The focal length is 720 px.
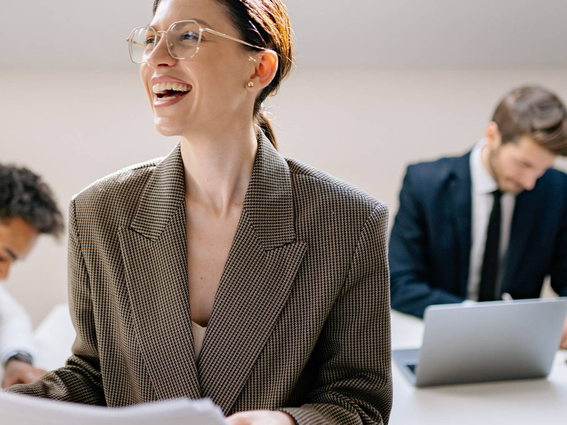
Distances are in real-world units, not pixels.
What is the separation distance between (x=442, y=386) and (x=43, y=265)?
220cm

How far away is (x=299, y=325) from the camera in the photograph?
3.51ft

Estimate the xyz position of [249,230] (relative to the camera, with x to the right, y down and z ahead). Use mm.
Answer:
(-53, 28, 1122)

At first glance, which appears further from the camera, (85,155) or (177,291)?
(85,155)

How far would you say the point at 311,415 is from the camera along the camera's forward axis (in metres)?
0.97

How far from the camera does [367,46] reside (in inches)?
127

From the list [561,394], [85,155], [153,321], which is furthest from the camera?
[85,155]

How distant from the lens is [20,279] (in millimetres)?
3496

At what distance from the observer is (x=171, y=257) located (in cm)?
110

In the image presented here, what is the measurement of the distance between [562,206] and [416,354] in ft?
3.14

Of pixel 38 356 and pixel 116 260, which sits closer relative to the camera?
pixel 116 260

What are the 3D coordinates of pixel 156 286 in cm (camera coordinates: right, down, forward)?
(-19, 11, 108)

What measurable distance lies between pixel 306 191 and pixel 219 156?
152mm

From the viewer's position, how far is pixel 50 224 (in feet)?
7.00

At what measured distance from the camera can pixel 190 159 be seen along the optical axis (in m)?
1.17

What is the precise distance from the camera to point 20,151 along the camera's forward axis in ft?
11.1

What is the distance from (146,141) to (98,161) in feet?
0.85

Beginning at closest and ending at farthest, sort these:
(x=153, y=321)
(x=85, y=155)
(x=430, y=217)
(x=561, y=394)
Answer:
(x=153, y=321) → (x=561, y=394) → (x=430, y=217) → (x=85, y=155)

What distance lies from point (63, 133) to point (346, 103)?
1.36 metres

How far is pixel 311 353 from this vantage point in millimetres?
1112

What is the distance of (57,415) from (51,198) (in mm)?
1493

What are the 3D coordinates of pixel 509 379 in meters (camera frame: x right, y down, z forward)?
(0.62, 0.46, 2.05)
